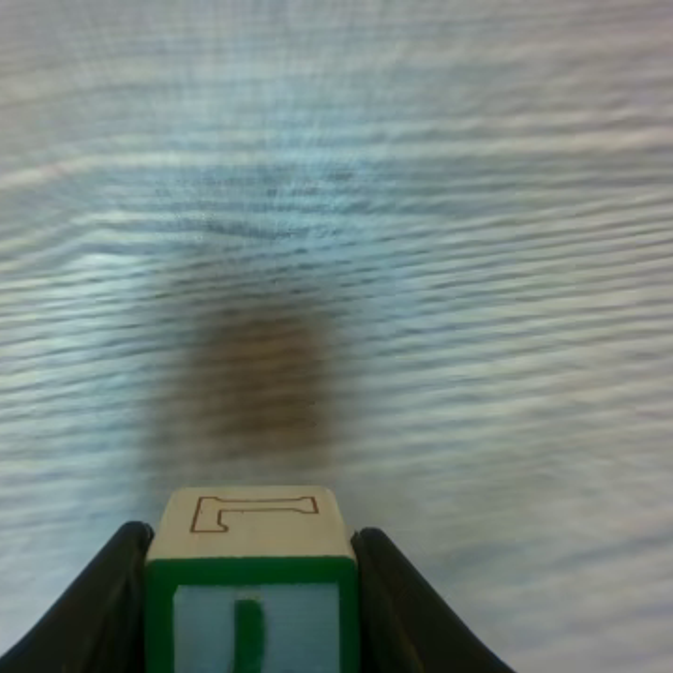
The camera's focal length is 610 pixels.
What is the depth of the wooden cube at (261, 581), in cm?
7.5
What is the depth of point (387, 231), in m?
0.144
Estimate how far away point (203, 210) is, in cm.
14.3
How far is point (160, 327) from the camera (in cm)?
14.4
